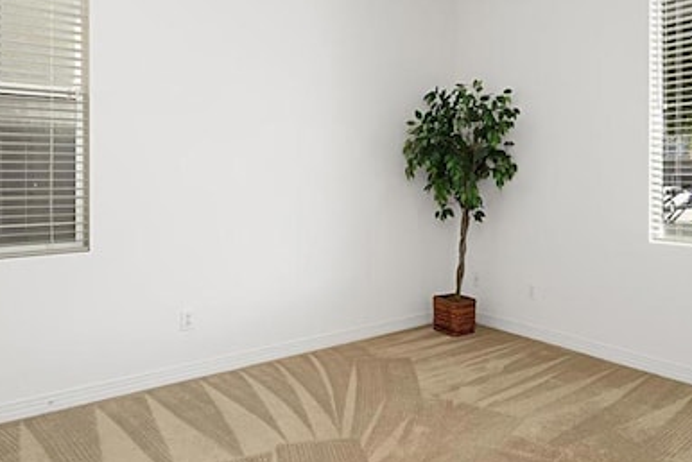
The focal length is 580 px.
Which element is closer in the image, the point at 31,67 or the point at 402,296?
the point at 31,67

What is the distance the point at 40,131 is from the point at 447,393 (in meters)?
2.60

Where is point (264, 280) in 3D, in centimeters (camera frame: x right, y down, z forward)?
(-52, 31, 398)

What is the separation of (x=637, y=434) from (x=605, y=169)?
1693 mm

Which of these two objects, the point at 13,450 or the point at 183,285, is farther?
the point at 183,285

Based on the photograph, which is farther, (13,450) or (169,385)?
(169,385)

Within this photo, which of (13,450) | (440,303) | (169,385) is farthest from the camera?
(440,303)

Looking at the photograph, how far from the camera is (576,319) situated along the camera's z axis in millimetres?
3932

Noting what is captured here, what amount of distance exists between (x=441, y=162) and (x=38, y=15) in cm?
260

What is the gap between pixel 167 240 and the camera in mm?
3597

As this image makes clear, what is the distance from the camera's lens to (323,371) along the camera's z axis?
3758 millimetres

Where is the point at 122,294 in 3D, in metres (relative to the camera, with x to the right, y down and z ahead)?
(-1.23, 0.34, 3.48)

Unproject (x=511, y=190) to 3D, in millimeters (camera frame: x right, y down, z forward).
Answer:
(1289, -314, 4366)

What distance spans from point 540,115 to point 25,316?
3.38m

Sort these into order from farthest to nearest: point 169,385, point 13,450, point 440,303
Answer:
point 440,303, point 169,385, point 13,450

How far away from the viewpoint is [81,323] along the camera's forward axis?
3375mm

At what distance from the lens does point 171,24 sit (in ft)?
11.4

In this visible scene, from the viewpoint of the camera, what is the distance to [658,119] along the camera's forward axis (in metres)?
3.40

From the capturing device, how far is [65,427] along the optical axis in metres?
3.12

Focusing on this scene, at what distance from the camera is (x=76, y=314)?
3.35 m

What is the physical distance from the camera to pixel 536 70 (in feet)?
13.3

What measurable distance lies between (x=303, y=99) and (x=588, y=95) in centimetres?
196

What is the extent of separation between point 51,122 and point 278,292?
1679mm
